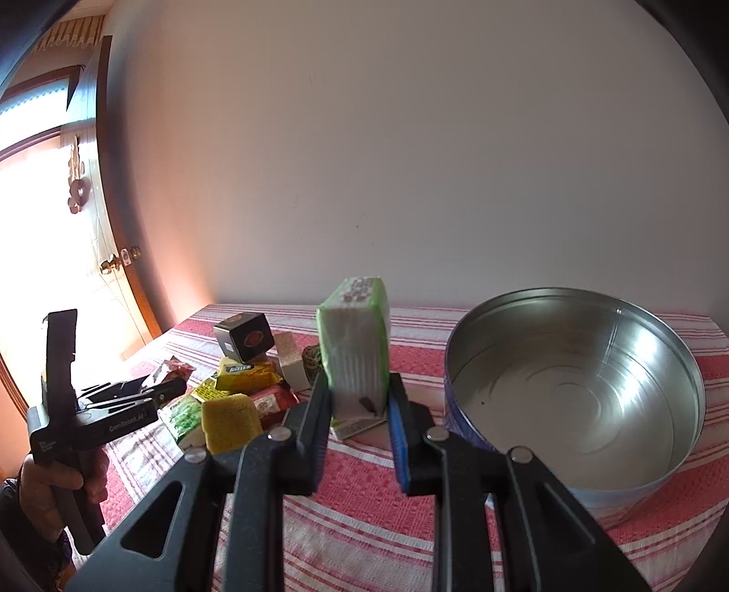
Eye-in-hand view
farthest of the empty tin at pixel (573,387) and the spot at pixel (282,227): spot at pixel (282,227)
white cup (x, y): not in the image
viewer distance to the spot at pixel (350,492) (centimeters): 19.3
